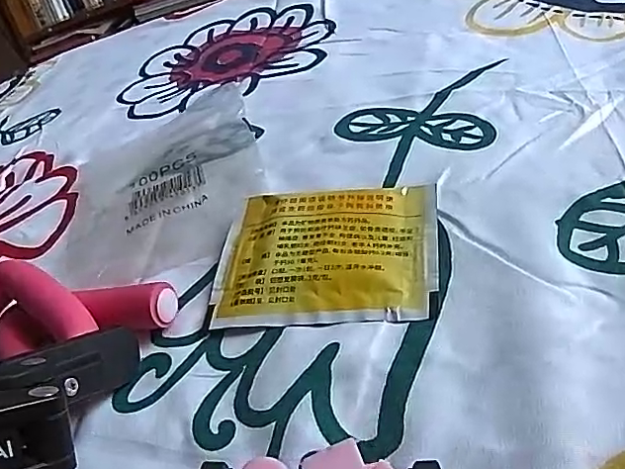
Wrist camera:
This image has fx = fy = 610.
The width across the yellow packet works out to 7 cm.
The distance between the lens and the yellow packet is 19 cm.
